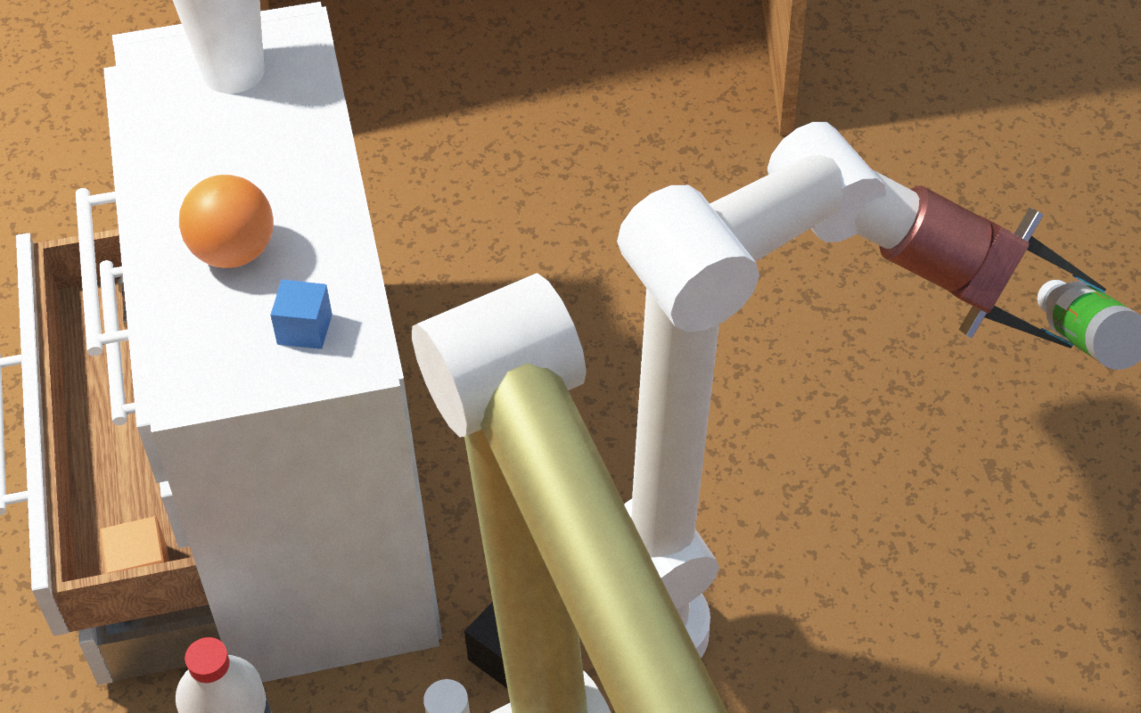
Comparing pixel x=1029, y=31 and pixel x=135, y=290, the smaller distance from the camera belongs to pixel x=135, y=290.
Seen from the camera, the cube at x=301, y=314 lies at a depth of 1.26 m.
The vector from the cube at x=301, y=314 to the ball at x=225, y=221 has a length of 0.09 m.
